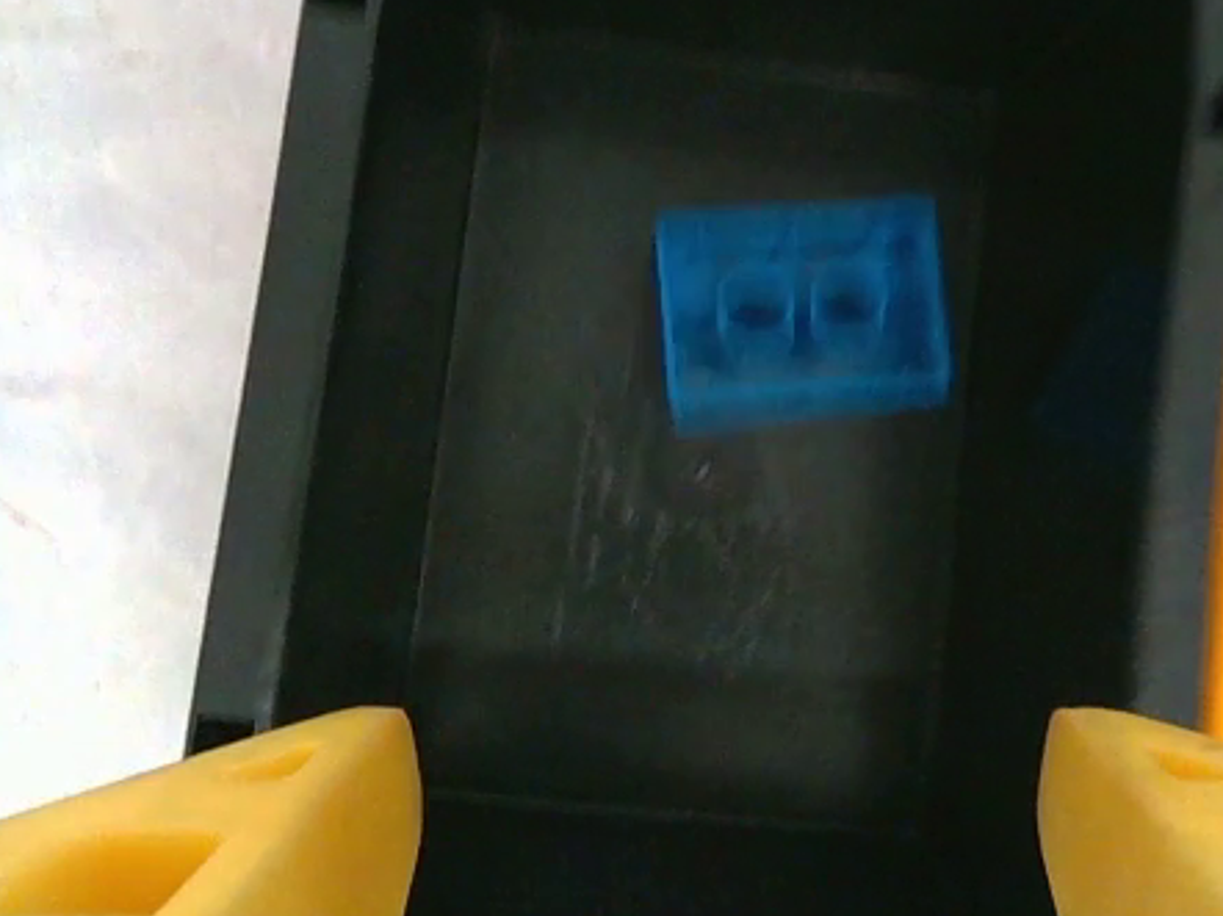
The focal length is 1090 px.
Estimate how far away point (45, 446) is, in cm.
19.6
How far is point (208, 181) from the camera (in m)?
0.201
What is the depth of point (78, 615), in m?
0.195
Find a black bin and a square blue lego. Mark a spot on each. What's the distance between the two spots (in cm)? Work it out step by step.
Black bin: pixel (729, 684), depth ≈ 20.3 cm
Square blue lego: pixel (798, 305), depth ≈ 19.6 cm
Gap across the image ≈ 7.2 cm
Depth gap = 20.3 − 19.6 = 0.7 cm
Straight-line distance = √(gap across the image² + depth gap²) = √(7.2² + 0.7²) = 7.2 cm
